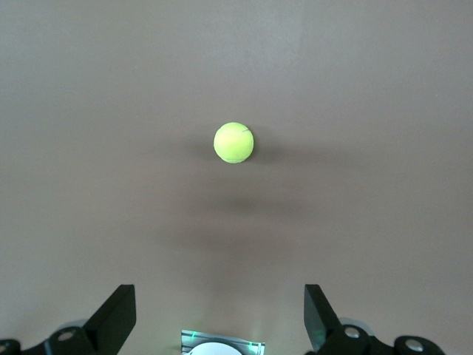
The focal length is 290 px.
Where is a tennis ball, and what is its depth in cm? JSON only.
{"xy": [233, 143], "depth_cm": 45.6}
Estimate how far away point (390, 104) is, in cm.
45.9
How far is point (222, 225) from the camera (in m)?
0.561
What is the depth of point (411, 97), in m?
0.453
